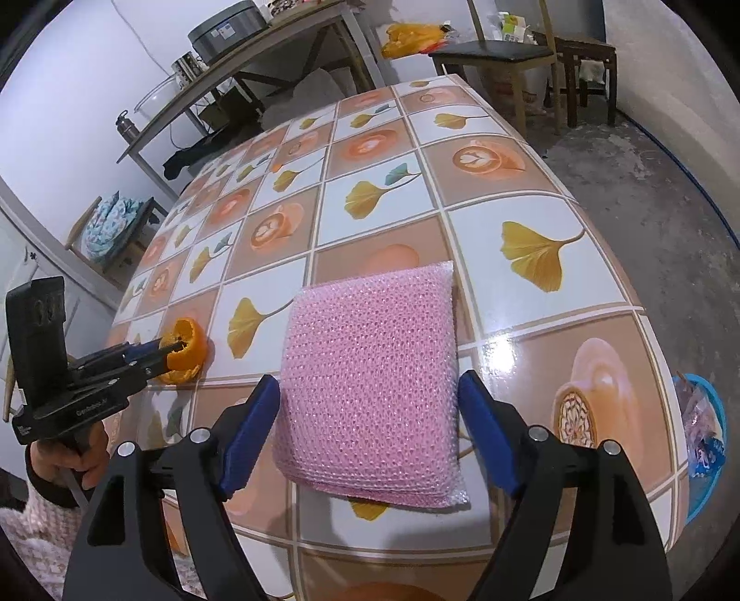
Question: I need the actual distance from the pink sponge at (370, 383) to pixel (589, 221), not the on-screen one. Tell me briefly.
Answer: Close to 181 millimeters.

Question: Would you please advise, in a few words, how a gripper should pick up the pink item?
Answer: Gently squeeze its opposite sides, please.

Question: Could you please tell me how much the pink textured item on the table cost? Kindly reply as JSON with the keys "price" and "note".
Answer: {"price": null, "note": "I'm sorry, but the price can't be told from the photo."}

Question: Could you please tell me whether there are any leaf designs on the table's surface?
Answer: Yes, there are yellow fan-shaped leaf designs on the table's surface.

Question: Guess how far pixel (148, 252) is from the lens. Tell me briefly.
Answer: Looks like 402 millimeters.

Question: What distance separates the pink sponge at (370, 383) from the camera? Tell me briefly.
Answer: About 109 millimeters.

